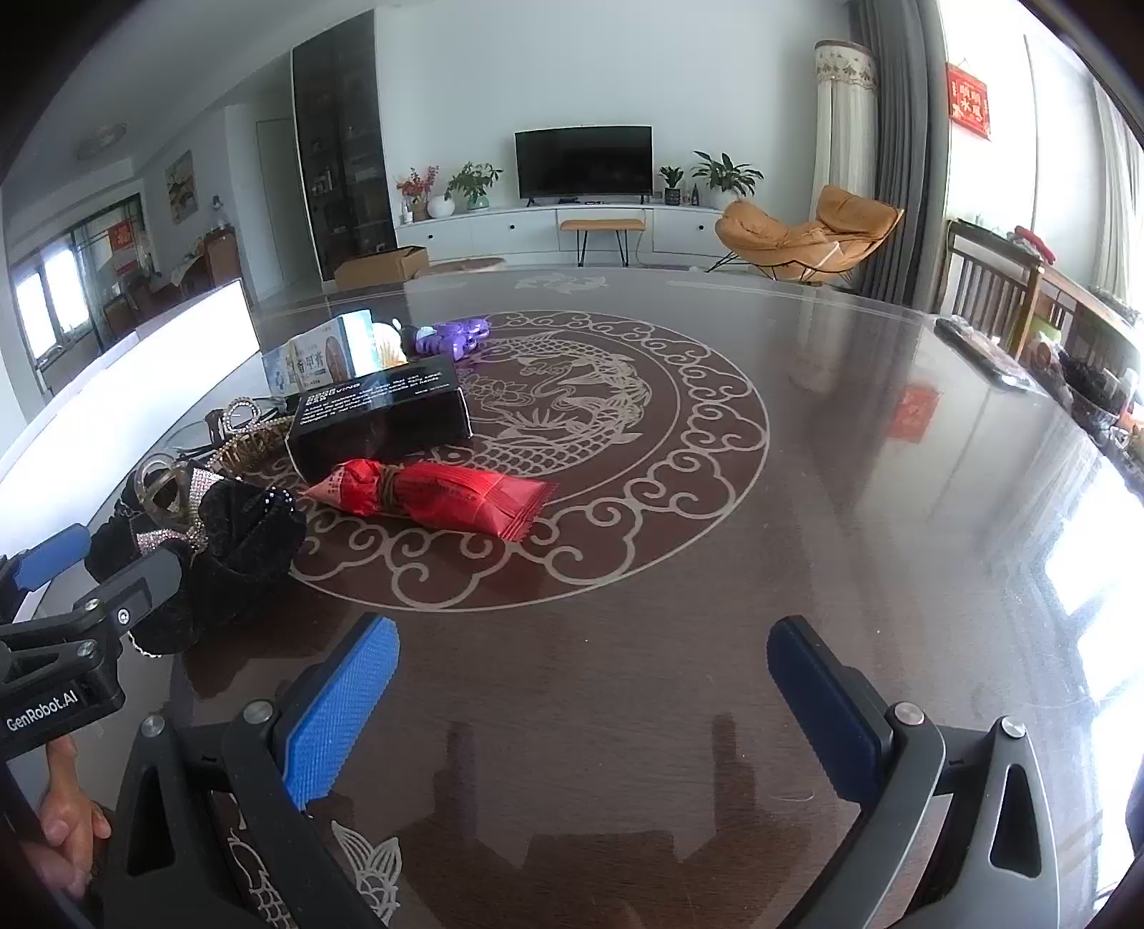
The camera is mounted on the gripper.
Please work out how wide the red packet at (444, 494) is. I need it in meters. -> 0.033 meters
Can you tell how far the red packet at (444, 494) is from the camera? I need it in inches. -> 7.9 inches
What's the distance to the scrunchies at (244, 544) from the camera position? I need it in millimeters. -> 165 millimeters
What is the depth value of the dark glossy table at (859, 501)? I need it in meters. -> 0.223 meters
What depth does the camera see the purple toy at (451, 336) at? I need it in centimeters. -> 36.5 centimeters
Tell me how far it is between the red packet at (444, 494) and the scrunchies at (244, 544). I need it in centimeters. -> 10.6 centimeters
